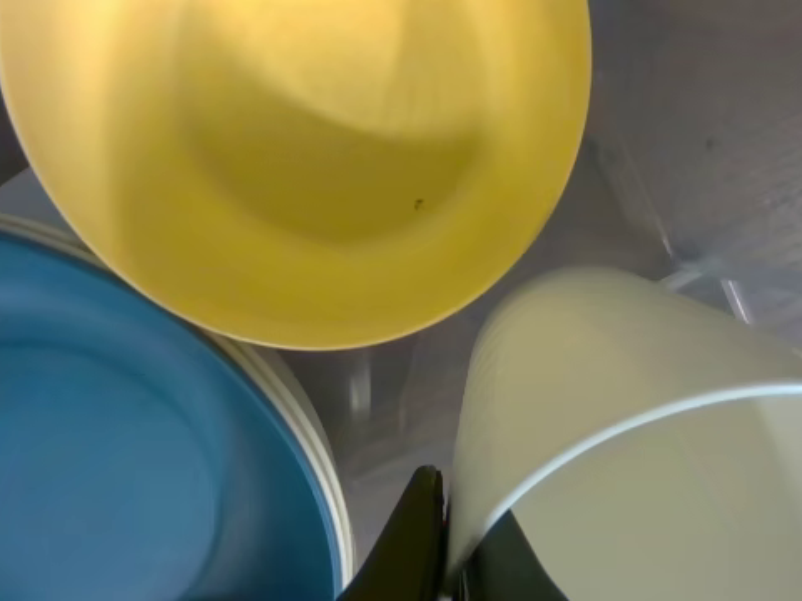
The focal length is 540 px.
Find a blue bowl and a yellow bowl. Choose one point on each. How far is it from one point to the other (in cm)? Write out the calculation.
Blue bowl: pixel (119, 476), depth ≈ 18.3 cm
Yellow bowl: pixel (301, 152), depth ≈ 16.4 cm
Gap in the image plane ≈ 12.5 cm
Depth gap = 18.3 − 16.4 = 1.9 cm
Straight-line distance = √(gap in the image plane² + depth gap²) = √(12.5² + 1.9²) = 12.6 cm
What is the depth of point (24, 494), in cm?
18.1
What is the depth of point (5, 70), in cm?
11.1
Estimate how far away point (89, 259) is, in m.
0.126
